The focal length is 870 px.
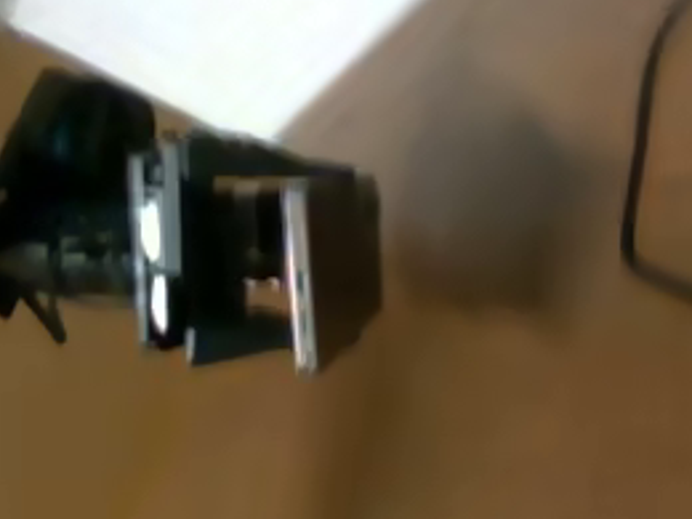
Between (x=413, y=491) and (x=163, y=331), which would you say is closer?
(x=163, y=331)

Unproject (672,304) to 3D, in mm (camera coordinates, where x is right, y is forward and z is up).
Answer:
(125, 329, -17)

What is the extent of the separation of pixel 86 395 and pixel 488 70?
2.014 feet

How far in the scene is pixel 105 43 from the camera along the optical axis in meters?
1.026

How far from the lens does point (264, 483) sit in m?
0.627

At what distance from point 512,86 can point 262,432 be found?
329 millimetres

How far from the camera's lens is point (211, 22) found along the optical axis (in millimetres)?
932

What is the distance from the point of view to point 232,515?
0.661m

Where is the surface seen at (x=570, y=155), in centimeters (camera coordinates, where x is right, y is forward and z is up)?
(11.4, 44.0, 5.3)

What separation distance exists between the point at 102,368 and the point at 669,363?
0.780 m

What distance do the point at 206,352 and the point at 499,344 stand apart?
0.471ft

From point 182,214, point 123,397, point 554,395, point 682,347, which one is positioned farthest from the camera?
point 123,397

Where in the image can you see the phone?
(307, 278)

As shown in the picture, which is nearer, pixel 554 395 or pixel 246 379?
pixel 554 395

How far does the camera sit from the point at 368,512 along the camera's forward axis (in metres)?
0.474

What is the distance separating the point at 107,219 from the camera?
0.433 metres

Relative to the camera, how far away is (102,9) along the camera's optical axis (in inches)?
38.11

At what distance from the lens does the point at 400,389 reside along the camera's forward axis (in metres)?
0.504
